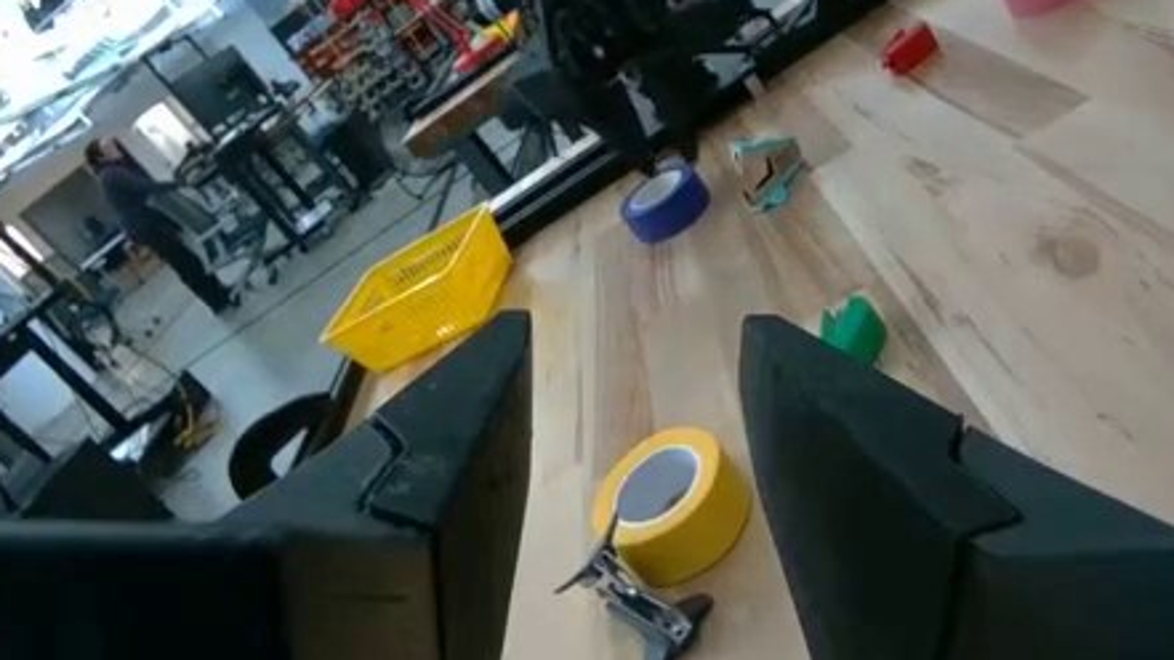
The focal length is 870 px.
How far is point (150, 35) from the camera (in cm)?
427.0
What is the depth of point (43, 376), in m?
3.703
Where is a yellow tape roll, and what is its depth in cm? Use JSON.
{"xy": [674, 488], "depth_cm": 35.0}
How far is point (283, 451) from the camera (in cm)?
68.7
